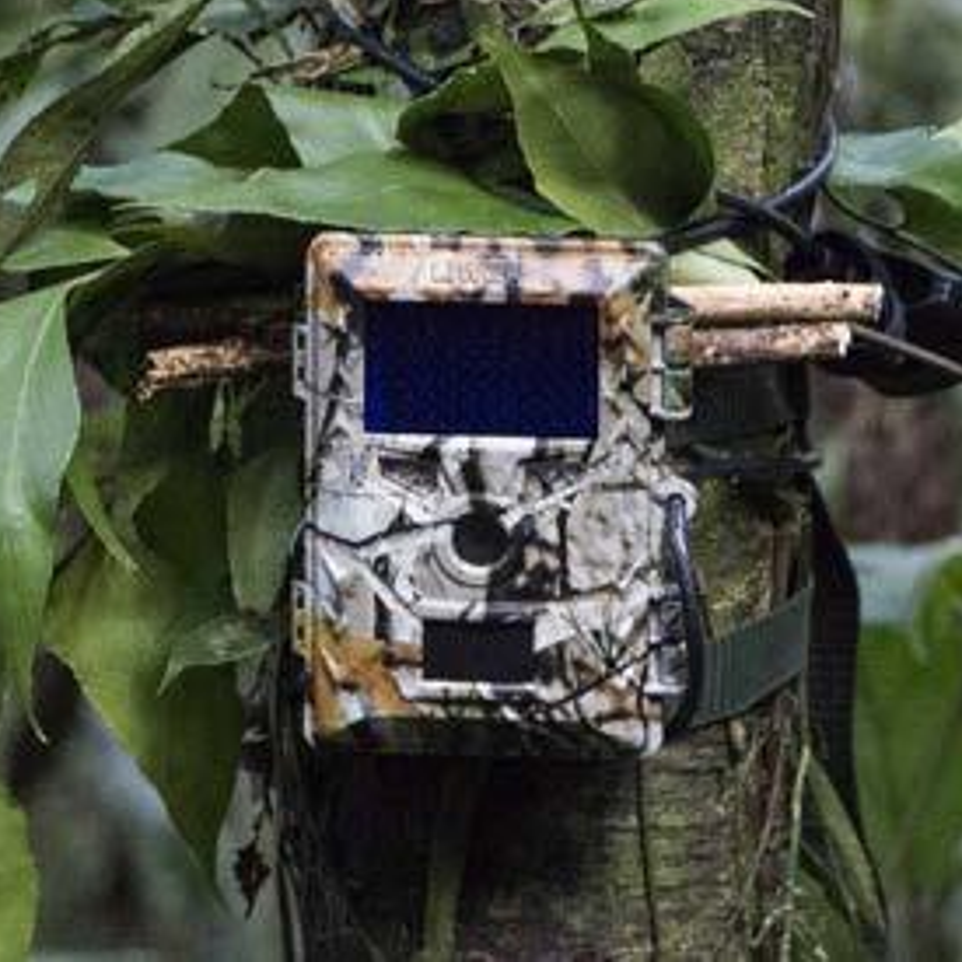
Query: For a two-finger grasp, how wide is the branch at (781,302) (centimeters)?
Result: 0.9
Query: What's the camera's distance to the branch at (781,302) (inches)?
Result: 44.0
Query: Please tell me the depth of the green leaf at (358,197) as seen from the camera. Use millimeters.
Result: 1117
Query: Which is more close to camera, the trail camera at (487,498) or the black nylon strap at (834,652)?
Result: trail camera
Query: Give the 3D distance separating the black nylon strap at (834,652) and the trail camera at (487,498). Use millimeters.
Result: 240
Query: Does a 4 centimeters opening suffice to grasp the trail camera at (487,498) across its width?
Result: No
